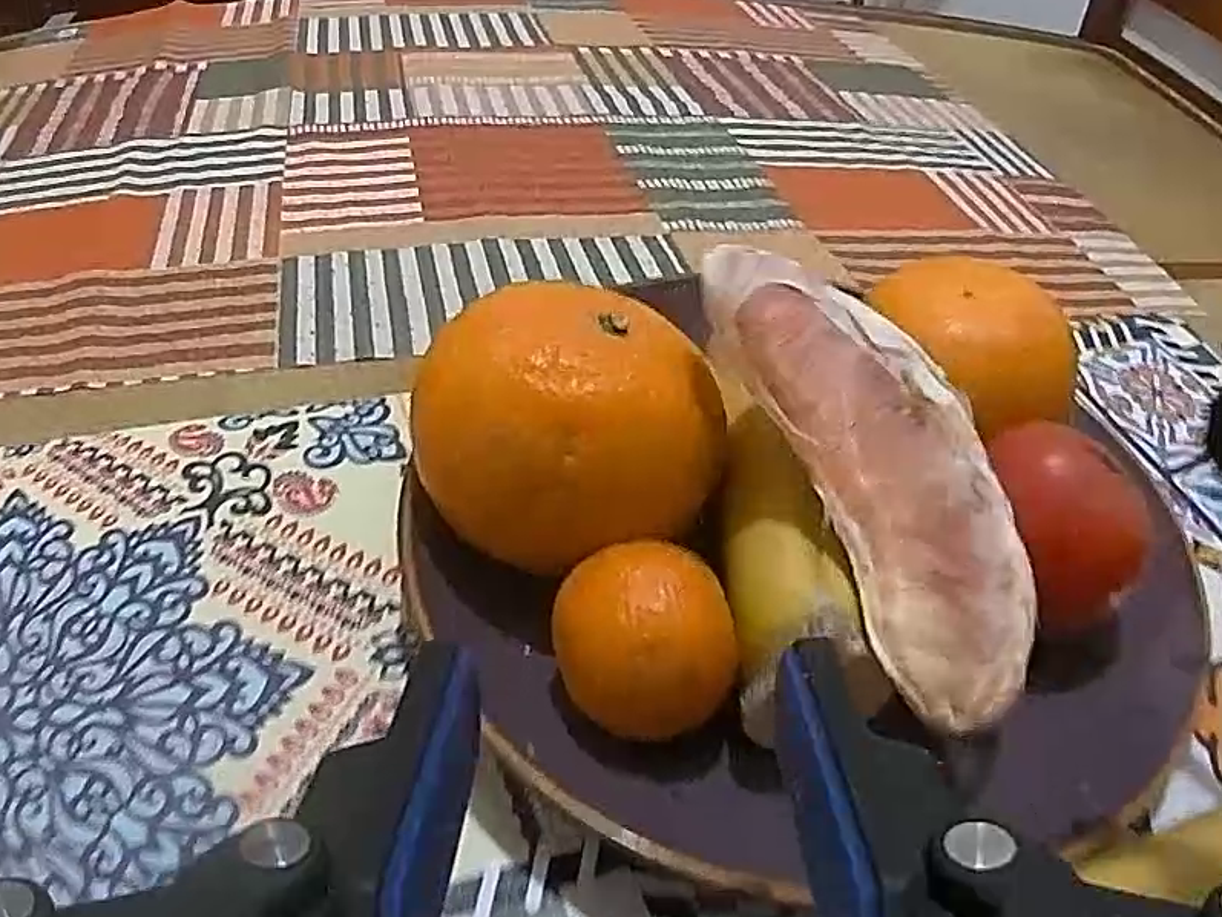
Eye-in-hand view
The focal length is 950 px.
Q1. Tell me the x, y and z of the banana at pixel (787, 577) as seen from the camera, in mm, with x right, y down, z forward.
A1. (29, 28, 174)

